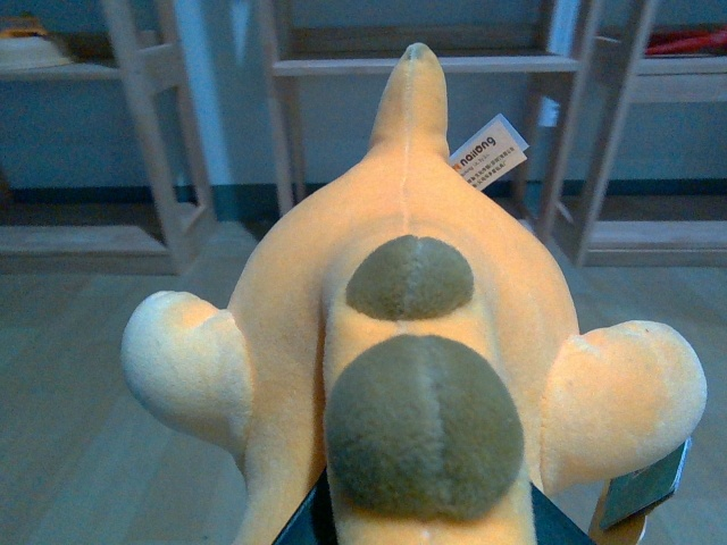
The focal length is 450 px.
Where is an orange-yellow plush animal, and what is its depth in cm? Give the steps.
Location: (409, 193)
Endpoints: (246, 506), (542, 247)
Size in pixels = √((542 − 246)² + (506 − 247)²) = 393 px
Actual size ≈ 10.7 cm
Depth = focal length × actual size ÷ size in pixels = 450 × 10.7 ÷ 393 = 12.3 cm
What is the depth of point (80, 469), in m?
0.708
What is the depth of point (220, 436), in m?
0.122
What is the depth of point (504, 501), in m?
0.061
